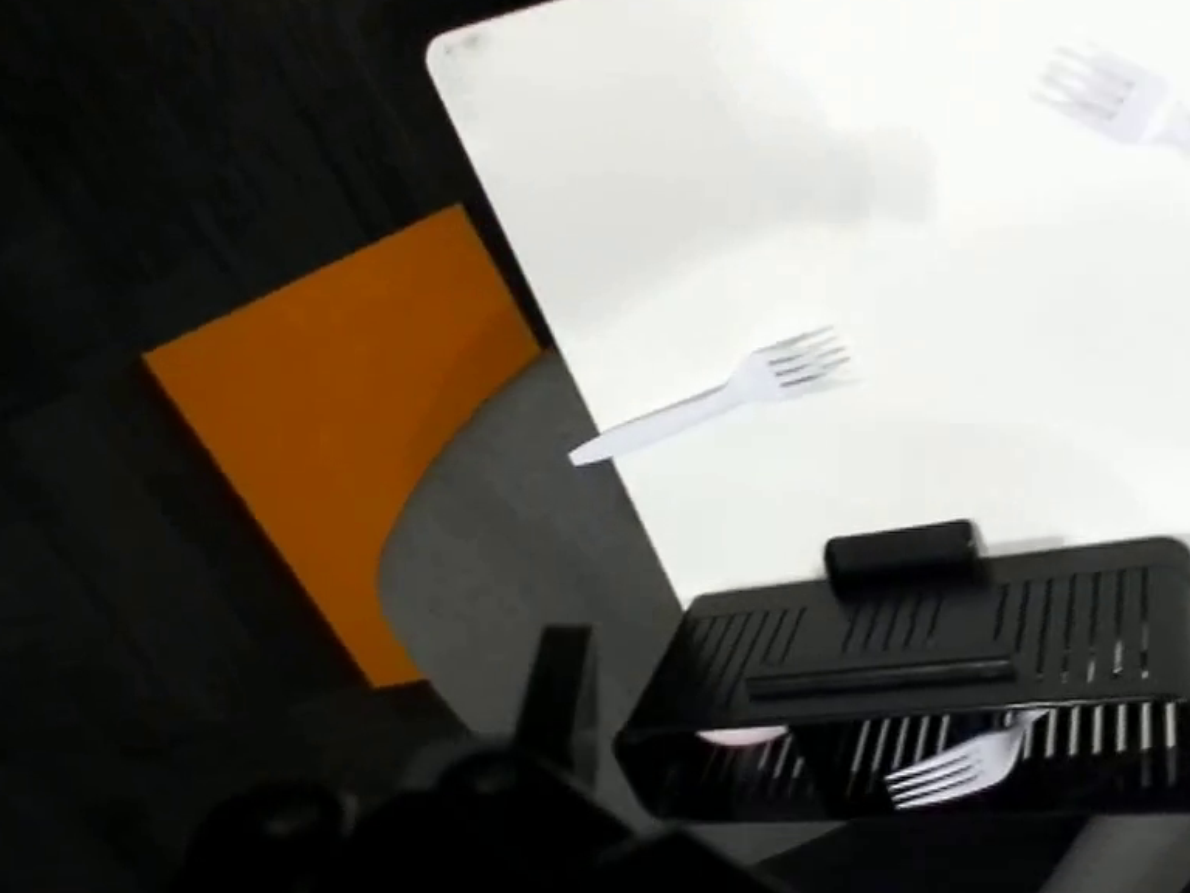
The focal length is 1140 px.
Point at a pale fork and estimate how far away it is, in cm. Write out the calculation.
Location: (949, 777)
Endpoints: (895, 802), (1025, 737)
Apparent span = √((1025 − 895)² + (802 − 737)²) = 145 px
Actual span ≈ 6.0 cm
Distance from the camera = focal length × actual span / apparent span = 1140 × 6.0 / 145 = 47.2 cm
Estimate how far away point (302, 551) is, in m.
1.720
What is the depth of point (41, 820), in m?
2.327
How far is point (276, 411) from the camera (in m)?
1.581
